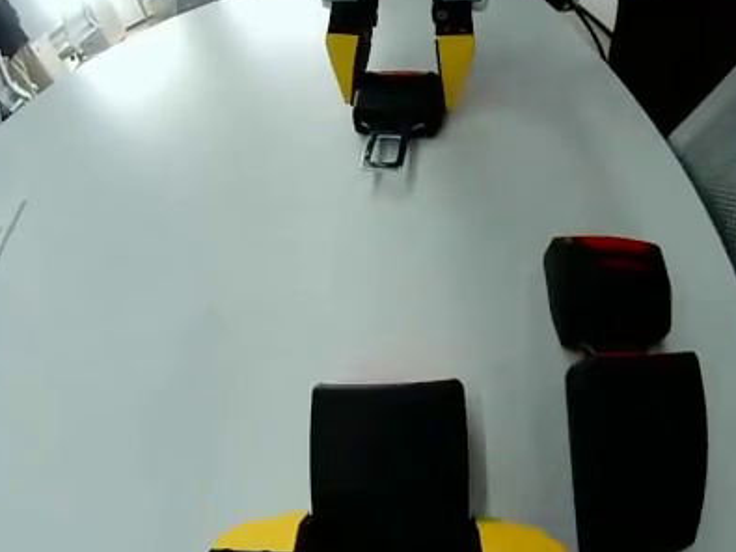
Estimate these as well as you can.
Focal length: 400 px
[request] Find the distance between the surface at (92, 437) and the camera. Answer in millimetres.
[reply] ~154 mm.
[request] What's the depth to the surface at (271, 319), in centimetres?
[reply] ~17.4 cm.
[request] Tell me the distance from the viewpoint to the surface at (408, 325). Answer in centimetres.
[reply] ~16.5 cm.
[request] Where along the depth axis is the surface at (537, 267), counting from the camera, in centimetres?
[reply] ~17.2 cm.
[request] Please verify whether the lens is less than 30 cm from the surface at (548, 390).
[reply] Yes.
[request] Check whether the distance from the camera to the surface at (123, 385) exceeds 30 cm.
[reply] No.
